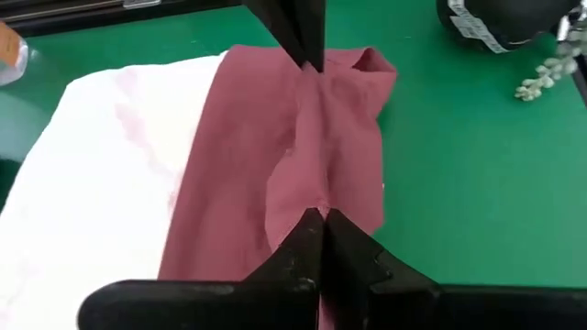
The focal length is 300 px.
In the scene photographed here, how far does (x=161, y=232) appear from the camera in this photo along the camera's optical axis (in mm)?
197

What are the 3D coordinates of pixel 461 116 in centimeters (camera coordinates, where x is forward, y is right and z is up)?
(24.4, 13.7, 4.2)

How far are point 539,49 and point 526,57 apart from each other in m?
0.013

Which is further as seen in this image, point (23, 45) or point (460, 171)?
point (23, 45)

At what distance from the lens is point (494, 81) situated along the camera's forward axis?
0.820 feet

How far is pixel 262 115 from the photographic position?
9.15 inches

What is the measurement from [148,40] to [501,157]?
0.394m

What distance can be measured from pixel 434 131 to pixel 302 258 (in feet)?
0.710

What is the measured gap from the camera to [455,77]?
0.259 m

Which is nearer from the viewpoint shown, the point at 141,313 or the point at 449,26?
the point at 141,313

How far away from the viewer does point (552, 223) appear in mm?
201

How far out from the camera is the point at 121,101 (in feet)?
0.762

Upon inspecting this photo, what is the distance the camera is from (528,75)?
246 millimetres

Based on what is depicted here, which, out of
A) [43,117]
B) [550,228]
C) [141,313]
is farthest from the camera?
[43,117]

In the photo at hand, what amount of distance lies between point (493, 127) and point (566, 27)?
8.6cm

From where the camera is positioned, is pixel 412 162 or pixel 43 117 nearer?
pixel 412 162

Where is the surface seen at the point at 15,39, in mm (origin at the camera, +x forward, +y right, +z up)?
(369, -352, 160)

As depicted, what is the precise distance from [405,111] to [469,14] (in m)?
0.083

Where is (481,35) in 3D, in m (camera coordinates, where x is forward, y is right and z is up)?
(0.232, 0.147, 0.105)

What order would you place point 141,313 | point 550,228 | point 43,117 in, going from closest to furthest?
point 141,313, point 550,228, point 43,117

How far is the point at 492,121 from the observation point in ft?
0.778

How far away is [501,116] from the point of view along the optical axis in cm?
23.7

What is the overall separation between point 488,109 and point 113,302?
281 millimetres
